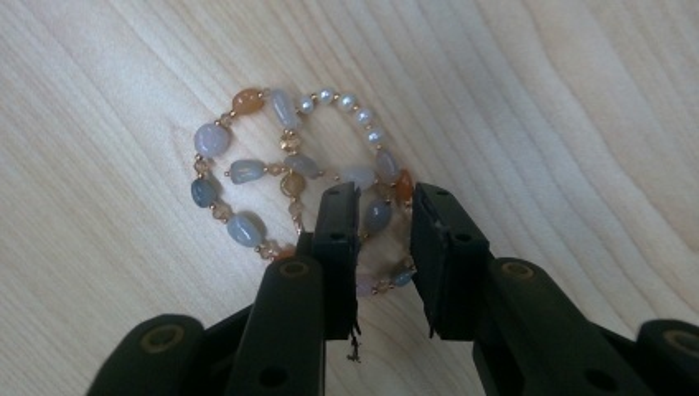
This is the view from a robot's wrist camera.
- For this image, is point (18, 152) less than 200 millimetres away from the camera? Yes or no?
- Yes
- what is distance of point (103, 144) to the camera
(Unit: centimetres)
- 11.6 centimetres
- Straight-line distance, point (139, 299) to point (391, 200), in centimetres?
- 9.3 centimetres
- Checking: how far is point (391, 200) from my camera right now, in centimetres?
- 12.2 centimetres
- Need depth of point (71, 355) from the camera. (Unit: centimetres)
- 12.4 centimetres
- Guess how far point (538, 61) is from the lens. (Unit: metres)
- 0.119 metres
